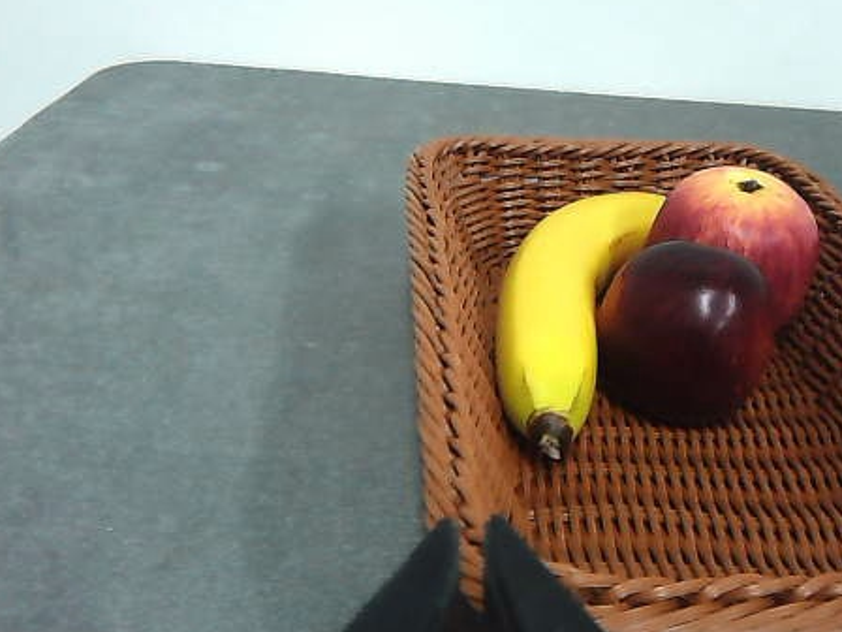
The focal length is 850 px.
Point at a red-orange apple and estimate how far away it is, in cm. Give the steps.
Position in the image: (741, 224)
Endpoints: (677, 185), (813, 279)
Apparent size = sqrt((813 - 677)^2 + (279 - 185)^2) = 165 px
Actual size ≈ 6.8 cm
Distance from the camera = focal length * actual size / apparent size = 850 * 6.8 / 165 = 35.0 cm
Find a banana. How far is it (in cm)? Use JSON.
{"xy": [557, 309], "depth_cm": 32.1}
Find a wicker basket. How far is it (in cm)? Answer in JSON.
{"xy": [741, 584], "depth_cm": 19.7}
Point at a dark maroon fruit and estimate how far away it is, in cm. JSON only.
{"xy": [685, 328], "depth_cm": 30.1}
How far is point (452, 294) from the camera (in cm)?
30.0
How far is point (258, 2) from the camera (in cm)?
67.8
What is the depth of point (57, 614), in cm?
25.0
